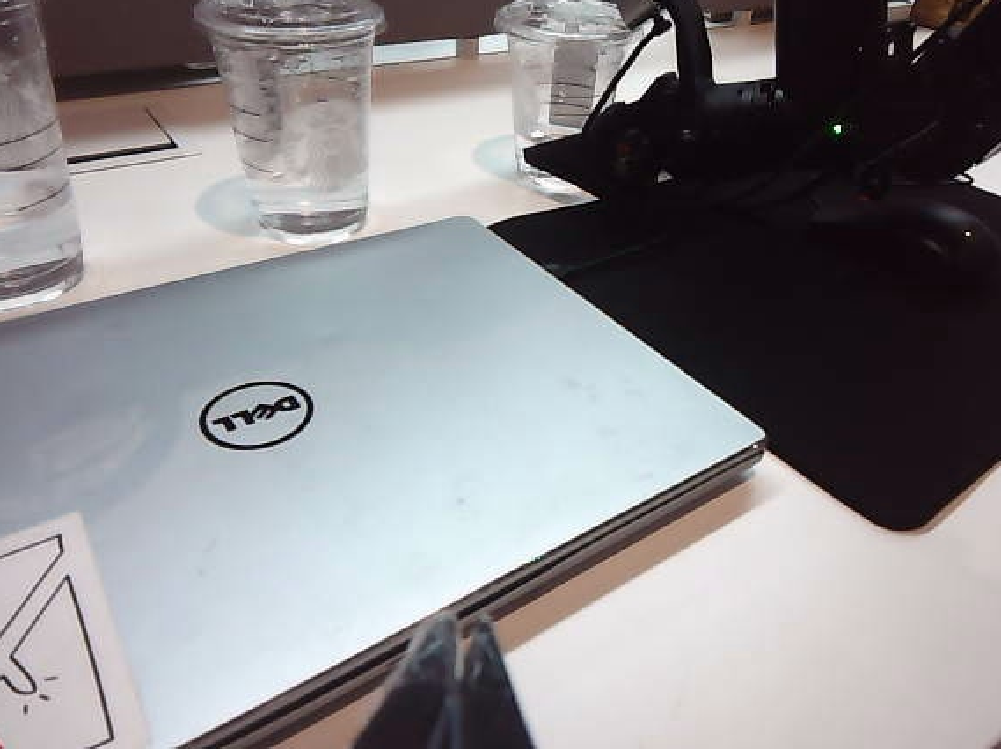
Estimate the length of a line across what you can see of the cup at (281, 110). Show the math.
True span: about 7.8 cm
Edges: (232, 126), (370, 82)
Apparent span = sqrt((370 - 232)^2 + (126 - 82)^2) = 145 px
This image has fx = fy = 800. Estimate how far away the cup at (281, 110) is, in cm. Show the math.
Depth = focal length * true span / apparent span = 800 * 7.8 / 145 = 43.0 cm
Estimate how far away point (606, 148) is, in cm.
49.6
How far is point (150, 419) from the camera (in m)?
0.299
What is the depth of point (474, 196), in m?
0.542
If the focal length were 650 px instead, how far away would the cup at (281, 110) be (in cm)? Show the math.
Depth = focal length * true span / apparent span = 650 * 7.8 / 145 = 35.0 cm
